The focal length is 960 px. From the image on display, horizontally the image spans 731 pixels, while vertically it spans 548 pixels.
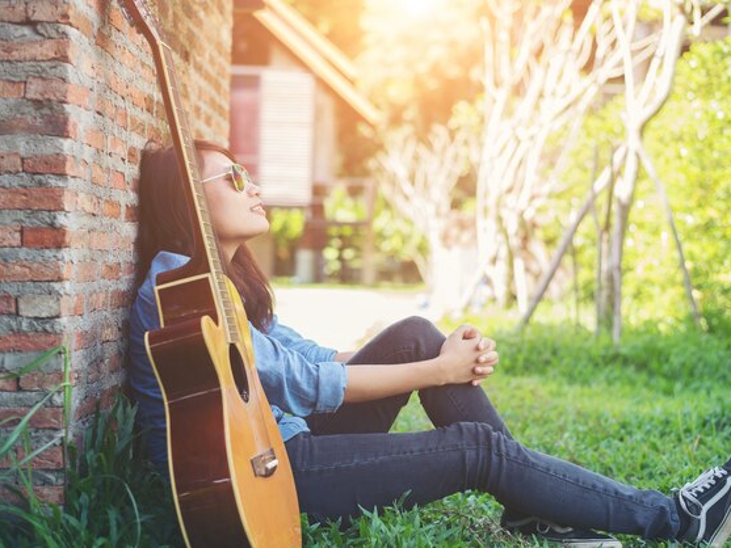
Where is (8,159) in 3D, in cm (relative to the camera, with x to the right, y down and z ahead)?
(-90, -29, 241)

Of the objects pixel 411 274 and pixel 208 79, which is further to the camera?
pixel 411 274

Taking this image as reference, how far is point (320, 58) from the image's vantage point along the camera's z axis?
1790cm

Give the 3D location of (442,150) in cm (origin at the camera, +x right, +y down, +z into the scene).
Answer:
(164, -262, 2025)

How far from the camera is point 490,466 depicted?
8.59 ft

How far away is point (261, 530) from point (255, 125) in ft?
55.2

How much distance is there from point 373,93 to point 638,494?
17.0m

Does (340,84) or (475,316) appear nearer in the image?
(475,316)

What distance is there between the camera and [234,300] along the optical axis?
2.47 m

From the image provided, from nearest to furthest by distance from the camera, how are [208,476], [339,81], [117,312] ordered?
[208,476] → [117,312] → [339,81]

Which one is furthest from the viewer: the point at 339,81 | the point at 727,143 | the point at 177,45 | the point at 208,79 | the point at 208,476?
the point at 339,81

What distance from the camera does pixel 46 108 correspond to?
7.93 feet

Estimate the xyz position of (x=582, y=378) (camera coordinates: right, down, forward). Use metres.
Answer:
(1.42, 0.68, 6.29)

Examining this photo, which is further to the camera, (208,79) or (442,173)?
(442,173)

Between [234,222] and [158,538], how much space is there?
93 centimetres

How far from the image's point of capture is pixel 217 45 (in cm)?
447

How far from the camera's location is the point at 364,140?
883 inches

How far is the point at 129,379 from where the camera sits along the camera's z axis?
2.96 metres

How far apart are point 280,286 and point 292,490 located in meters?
15.2

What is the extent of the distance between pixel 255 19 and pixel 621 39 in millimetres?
11584

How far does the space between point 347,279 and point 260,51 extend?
21.2 feet

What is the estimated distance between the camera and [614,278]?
6890 mm

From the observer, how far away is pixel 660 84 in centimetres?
658
